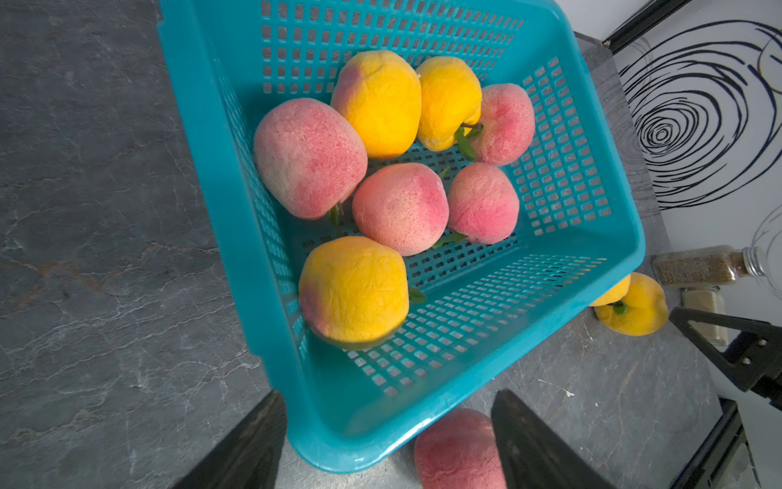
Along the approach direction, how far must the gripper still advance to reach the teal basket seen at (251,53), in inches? 6.3 inches
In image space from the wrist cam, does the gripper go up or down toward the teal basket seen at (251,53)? Up
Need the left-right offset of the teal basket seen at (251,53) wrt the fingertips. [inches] Left: 3.7 inches
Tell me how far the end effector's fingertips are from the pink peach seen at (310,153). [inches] 5.1 inches
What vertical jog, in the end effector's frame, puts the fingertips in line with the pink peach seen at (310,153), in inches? Up: 2.4 inches
